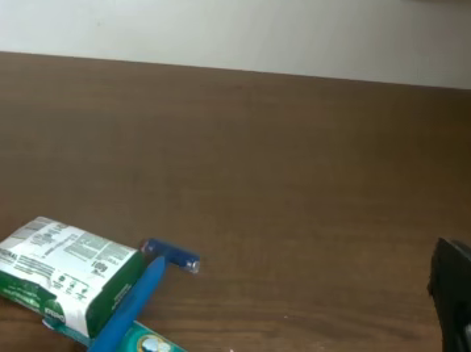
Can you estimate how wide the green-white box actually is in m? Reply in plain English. Something like 0.054 m.
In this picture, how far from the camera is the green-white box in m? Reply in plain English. The green-white box sits about 0.248 m away.
